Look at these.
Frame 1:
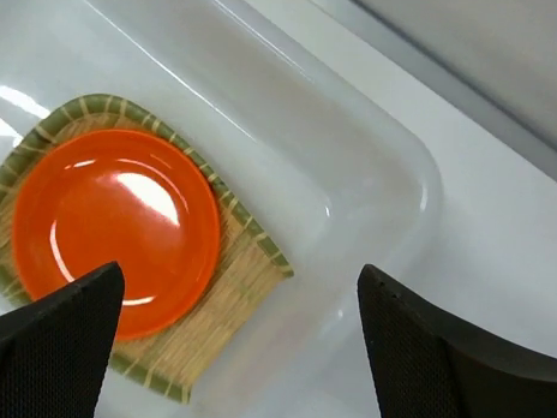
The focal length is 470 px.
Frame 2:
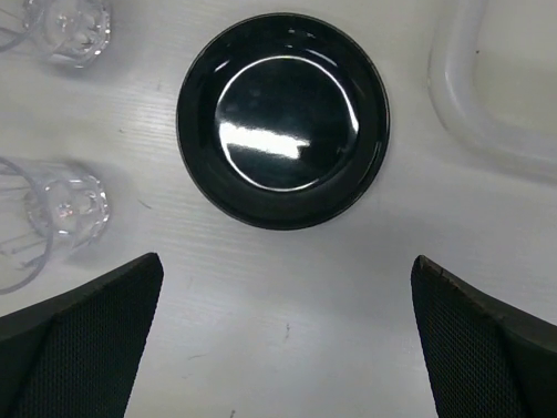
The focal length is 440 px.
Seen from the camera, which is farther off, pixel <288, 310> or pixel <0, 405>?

pixel <288, 310>

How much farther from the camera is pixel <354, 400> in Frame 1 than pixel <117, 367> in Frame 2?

26.0 centimetres

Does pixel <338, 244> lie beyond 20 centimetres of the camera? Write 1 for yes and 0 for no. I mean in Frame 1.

1

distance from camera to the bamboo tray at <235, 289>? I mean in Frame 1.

roughly 34.2 centimetres

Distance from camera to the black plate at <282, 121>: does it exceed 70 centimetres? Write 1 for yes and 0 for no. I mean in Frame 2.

0

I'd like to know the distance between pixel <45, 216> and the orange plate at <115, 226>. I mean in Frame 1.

roughly 5.2 centimetres

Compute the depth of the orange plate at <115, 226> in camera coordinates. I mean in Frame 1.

roughly 33.8 centimetres

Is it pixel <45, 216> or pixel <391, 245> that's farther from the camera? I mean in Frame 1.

pixel <45, 216>

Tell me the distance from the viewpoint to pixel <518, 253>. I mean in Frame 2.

roughly 31.9 centimetres

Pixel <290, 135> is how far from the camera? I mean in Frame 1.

roughly 34.6 centimetres

